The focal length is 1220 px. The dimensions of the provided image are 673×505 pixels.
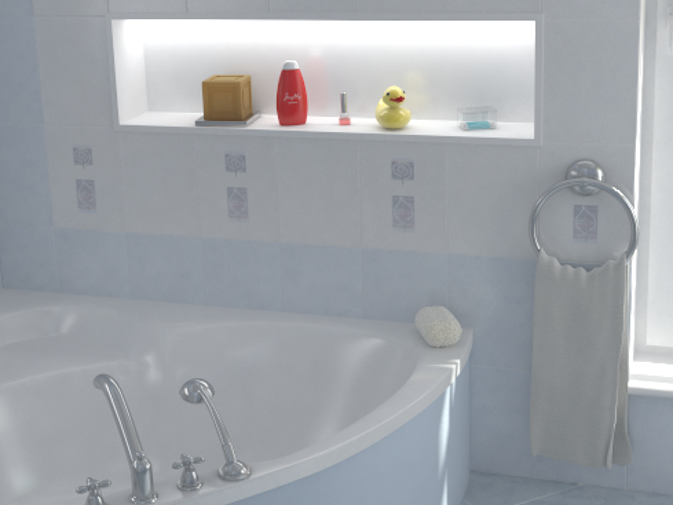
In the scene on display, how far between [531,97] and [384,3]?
51 centimetres

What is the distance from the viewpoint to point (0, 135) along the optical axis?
379 centimetres

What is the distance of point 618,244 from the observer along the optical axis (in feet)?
10.9

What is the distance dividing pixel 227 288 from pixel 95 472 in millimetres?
661

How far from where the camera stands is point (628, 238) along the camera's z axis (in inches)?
130

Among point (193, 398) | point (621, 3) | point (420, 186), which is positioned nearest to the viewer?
point (193, 398)

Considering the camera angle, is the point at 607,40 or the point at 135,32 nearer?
the point at 607,40

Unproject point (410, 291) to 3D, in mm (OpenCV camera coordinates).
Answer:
(213, 109, 3533)

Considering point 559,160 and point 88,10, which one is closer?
point 559,160

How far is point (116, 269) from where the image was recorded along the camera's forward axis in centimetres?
381

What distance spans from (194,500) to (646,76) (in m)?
1.70

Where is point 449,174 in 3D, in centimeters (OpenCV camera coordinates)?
(31, -22, 339)

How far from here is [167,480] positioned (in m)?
2.70

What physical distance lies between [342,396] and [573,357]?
66cm

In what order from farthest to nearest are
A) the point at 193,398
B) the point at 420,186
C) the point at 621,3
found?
the point at 420,186 → the point at 621,3 → the point at 193,398

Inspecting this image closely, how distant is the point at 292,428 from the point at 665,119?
1368mm

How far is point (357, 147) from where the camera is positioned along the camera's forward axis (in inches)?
136

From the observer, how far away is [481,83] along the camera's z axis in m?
3.48

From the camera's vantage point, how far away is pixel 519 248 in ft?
11.1

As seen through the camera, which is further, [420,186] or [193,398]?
[420,186]

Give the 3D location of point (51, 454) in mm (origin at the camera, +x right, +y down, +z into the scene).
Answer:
(-813, 575, 3498)

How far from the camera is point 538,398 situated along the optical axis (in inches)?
136

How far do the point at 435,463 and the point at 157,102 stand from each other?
1.43 meters
